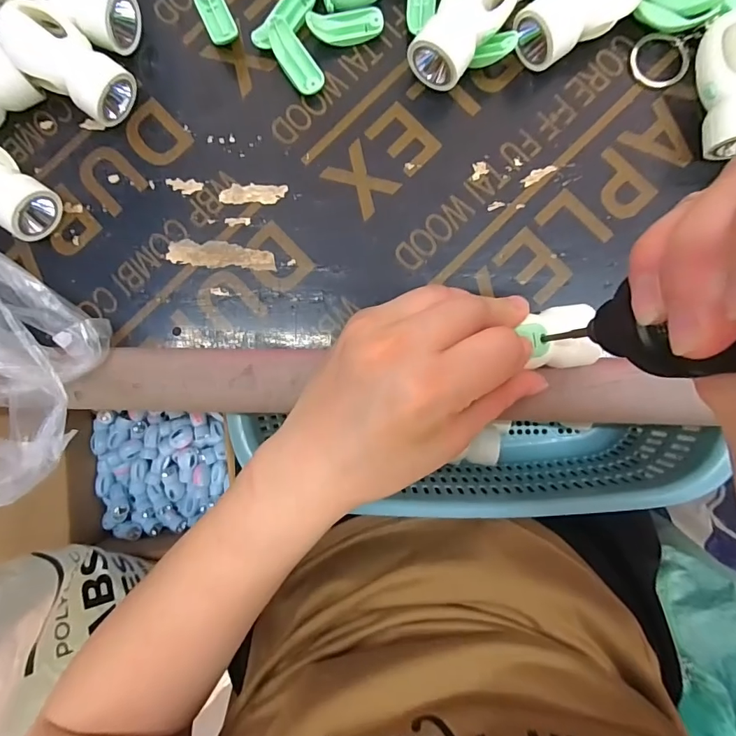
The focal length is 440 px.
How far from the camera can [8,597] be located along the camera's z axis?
1.434 ft

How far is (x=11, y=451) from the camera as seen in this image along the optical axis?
0.538 feet

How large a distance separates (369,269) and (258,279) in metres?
0.061

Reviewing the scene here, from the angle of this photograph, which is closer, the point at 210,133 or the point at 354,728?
the point at 354,728

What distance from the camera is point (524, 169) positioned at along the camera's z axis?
242 millimetres

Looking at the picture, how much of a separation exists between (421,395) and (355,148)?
157 mm

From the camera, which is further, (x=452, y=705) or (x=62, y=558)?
(x=62, y=558)

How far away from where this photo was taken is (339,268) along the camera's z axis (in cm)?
23.8

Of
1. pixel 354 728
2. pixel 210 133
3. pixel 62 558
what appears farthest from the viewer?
pixel 62 558

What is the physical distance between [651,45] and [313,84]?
7.23 inches

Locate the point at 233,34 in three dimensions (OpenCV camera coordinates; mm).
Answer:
(-73, -180, 227)

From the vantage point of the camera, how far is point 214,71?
0.237m

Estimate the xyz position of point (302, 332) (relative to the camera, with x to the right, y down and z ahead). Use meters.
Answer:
(-0.036, -0.020, 0.236)

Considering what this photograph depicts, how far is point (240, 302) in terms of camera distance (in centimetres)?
23.5

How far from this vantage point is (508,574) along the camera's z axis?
287 mm

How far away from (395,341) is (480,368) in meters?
0.032

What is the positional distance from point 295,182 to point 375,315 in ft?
0.360

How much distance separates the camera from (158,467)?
822 mm

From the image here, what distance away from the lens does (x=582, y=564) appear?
0.315m

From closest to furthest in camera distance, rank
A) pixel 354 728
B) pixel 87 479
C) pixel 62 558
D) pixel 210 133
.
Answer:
pixel 354 728, pixel 210 133, pixel 62 558, pixel 87 479

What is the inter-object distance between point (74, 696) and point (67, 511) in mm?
632

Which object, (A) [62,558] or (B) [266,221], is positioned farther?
(A) [62,558]

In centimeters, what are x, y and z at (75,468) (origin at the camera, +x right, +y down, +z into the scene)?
(-53.5, 18.2, 77.4)
